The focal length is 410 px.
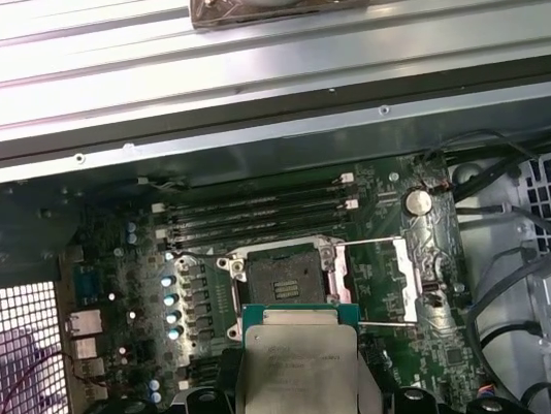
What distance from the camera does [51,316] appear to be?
282 mm

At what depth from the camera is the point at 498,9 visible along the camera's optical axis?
0.36 metres

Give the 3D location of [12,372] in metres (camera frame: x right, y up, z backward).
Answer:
(-0.153, -0.097, -0.236)

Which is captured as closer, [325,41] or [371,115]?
[371,115]

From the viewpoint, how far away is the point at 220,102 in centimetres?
36.4

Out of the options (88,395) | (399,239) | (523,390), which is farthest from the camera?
(523,390)

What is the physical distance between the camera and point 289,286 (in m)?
0.32

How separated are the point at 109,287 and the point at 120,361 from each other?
5.8 cm

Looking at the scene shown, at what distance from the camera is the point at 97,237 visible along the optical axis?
330mm

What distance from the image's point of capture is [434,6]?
0.36 meters

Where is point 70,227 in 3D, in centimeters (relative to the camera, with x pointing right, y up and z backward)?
(-13.9, -1.4, -27.7)

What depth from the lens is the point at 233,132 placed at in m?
0.18

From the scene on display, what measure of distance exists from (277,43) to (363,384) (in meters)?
0.30

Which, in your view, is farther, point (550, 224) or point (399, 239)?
point (550, 224)

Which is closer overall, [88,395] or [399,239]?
[399,239]

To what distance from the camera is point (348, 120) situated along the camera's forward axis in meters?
0.18

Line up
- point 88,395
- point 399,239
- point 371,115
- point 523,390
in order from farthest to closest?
point 523,390, point 88,395, point 399,239, point 371,115

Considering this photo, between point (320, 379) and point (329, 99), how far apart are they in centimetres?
11.7

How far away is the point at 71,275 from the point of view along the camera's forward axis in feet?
1.02

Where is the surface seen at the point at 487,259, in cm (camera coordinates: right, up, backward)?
(17.5, -4.3, -33.5)

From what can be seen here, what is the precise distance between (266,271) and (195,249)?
6.0 centimetres

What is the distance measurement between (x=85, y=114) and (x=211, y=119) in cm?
23.3

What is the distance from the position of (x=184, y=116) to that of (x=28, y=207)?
118mm
